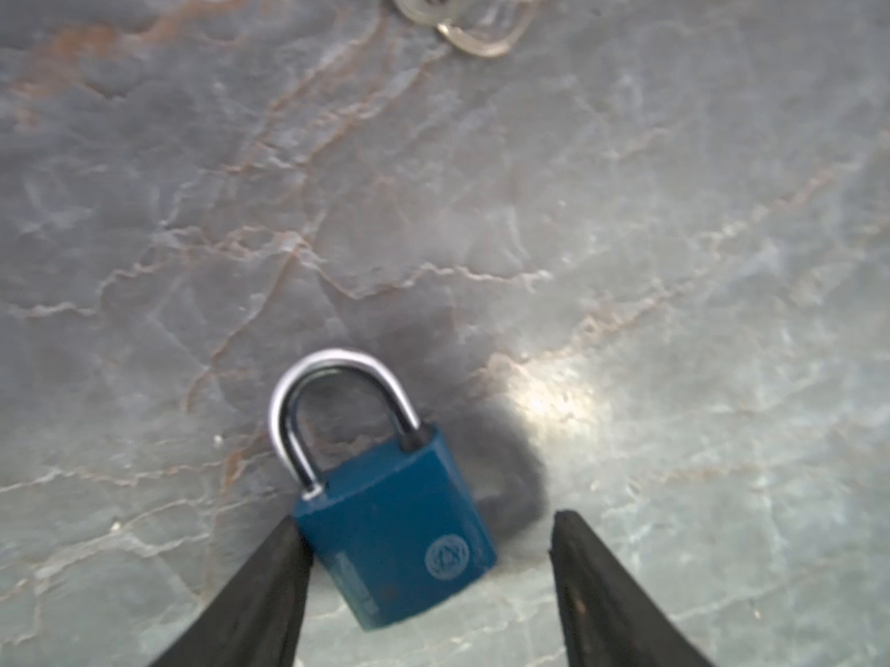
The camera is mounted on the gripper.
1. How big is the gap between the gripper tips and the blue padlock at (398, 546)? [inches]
0.5 in in a straight line.
